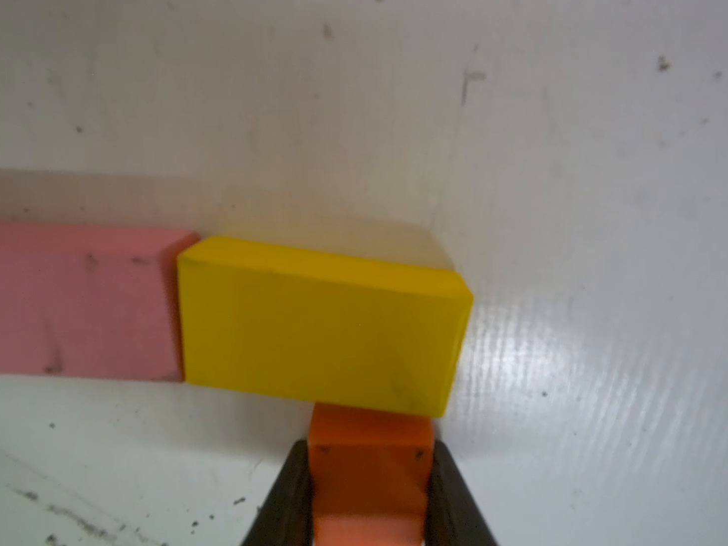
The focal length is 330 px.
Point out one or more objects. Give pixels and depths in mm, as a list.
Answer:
- orange block (367, 489): 80 mm
- pink block (34, 299): 66 mm
- yellow block (318, 323): 67 mm

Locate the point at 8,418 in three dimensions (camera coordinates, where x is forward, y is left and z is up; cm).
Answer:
(9.6, 10.0, -3.8)

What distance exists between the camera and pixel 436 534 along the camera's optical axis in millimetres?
78

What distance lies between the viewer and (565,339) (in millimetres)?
82

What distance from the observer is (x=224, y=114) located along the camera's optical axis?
67mm

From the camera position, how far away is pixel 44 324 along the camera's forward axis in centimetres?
6.8

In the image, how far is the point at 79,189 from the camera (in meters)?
0.073

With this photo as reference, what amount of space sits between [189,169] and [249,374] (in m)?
0.043

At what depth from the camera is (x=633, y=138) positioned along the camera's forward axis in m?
0.066

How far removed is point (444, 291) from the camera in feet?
0.217

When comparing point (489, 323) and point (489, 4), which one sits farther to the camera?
point (489, 323)

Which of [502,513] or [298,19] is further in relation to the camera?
[502,513]

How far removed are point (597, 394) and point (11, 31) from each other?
0.150m

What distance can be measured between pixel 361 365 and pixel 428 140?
46mm

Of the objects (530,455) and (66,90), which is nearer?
(66,90)

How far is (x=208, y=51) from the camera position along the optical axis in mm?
64

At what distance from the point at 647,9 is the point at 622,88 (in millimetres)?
12

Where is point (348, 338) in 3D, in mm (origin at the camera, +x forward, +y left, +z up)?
(68, 3, -12)
